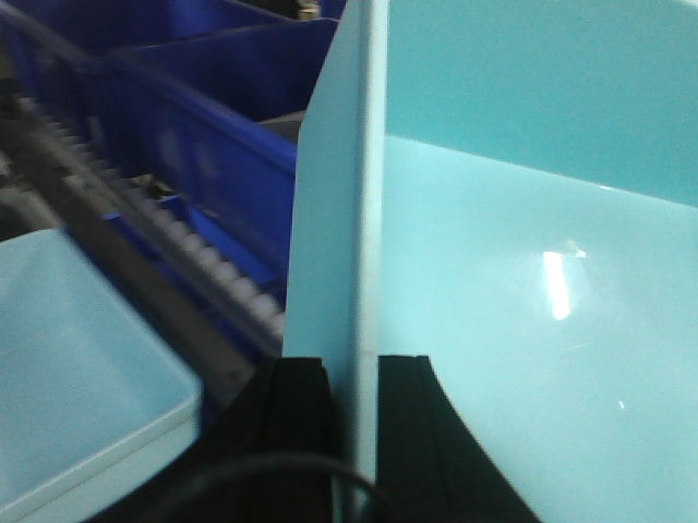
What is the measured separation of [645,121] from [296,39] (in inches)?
26.06

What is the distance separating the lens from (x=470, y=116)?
0.741 feet

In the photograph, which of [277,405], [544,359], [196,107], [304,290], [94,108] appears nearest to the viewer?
[277,405]

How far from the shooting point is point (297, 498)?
0.233 ft

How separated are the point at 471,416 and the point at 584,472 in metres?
0.049

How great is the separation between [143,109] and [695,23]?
0.587m

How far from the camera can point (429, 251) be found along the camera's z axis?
0.220 metres

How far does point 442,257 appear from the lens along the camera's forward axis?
221 mm

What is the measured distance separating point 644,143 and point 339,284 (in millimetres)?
187

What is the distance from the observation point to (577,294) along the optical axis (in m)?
0.233

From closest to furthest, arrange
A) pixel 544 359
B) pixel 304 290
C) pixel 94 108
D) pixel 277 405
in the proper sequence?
pixel 277 405 → pixel 304 290 → pixel 544 359 → pixel 94 108

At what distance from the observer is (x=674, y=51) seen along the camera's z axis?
210 millimetres

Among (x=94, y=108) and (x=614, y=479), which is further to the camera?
(x=94, y=108)

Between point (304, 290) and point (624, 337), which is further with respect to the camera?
point (624, 337)

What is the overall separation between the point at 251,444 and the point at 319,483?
0.036ft

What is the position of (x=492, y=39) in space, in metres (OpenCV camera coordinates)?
(0.058, -0.074, 0.202)

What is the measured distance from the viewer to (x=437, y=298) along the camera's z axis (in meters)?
0.214

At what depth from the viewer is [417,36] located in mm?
197

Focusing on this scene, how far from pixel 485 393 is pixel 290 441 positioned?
145mm

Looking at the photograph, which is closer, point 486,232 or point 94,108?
point 486,232

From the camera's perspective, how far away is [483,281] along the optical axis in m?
0.222

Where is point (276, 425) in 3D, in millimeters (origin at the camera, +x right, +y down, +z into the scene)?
(-9, 29, 85)

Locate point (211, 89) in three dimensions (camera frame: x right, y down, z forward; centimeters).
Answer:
(-17.4, -20.6, 75.1)
